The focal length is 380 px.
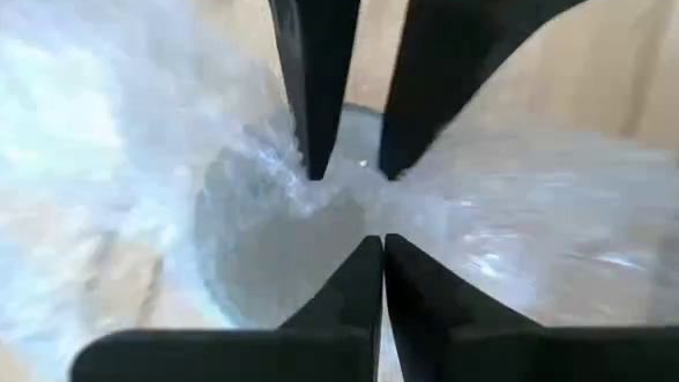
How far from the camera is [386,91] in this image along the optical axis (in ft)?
0.738

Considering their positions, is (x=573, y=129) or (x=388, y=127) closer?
(x=388, y=127)

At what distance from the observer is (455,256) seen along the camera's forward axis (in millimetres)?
218

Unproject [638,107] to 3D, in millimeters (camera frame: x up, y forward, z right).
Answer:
(58, 251, 206)

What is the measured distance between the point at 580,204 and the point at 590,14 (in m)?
0.132

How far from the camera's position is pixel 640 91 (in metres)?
0.252

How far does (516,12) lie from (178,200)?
17.9 centimetres

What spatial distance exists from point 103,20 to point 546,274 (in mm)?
291

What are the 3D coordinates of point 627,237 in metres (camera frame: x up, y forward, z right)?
(-0.030, 0.238, 0.190)

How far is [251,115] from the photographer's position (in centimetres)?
21.1

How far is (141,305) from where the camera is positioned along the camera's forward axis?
19.5cm

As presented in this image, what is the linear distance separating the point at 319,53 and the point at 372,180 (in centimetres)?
14.4

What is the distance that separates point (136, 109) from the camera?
0.201 m

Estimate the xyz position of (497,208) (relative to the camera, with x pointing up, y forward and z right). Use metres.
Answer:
(-0.011, 0.226, 0.096)

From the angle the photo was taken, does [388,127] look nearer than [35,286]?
Yes

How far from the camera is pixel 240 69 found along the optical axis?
0.697 feet

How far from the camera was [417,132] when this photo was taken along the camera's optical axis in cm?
10.6

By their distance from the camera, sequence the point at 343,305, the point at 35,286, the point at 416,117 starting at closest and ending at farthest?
the point at 343,305 < the point at 416,117 < the point at 35,286

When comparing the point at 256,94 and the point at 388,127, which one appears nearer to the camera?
the point at 388,127

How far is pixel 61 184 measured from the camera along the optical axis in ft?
0.624

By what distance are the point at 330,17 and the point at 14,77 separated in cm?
19.8

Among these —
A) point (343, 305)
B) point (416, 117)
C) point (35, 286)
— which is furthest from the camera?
point (35, 286)

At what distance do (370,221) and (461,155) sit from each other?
0.235ft
